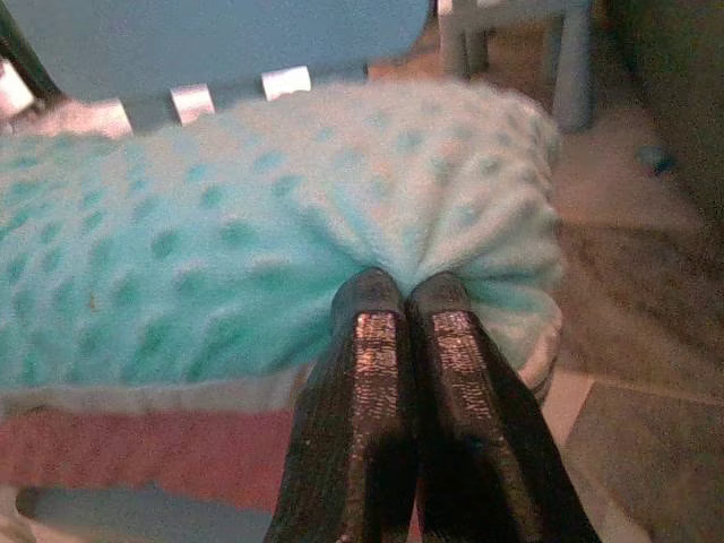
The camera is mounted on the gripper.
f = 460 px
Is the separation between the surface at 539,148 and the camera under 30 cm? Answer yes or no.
Yes.
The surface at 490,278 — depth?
Roughly 11.3 cm from the viewpoint.
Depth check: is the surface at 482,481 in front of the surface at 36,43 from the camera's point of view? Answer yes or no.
Yes.
